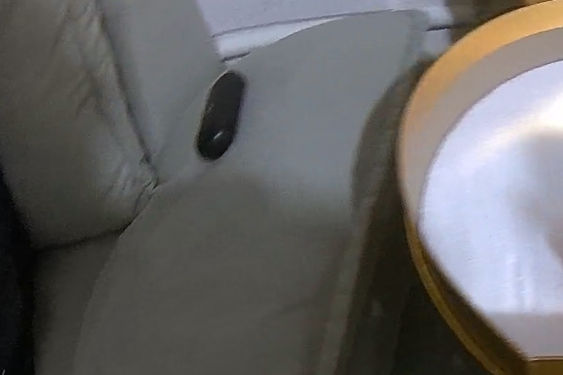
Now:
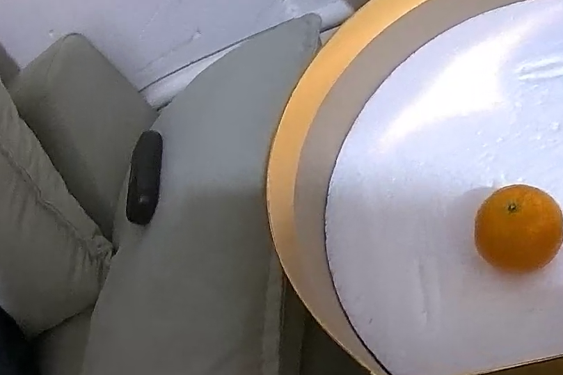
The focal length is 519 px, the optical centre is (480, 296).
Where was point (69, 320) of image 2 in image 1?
[86, 240]
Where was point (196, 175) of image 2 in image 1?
[278, 127]
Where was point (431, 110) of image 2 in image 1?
[536, 128]
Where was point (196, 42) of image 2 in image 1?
[289, 4]
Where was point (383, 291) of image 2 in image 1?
[476, 279]
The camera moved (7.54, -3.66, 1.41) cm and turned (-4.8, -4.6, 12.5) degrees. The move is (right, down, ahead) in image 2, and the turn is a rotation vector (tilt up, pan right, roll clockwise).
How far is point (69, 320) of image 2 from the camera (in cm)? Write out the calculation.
In image 1: (86, 240)
Lens distortion: too large to triangulate
Estimated depth: about 47.9 cm
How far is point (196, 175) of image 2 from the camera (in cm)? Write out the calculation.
In image 1: (278, 127)
Lens distortion: too large to triangulate
Estimated depth: about 37.7 cm
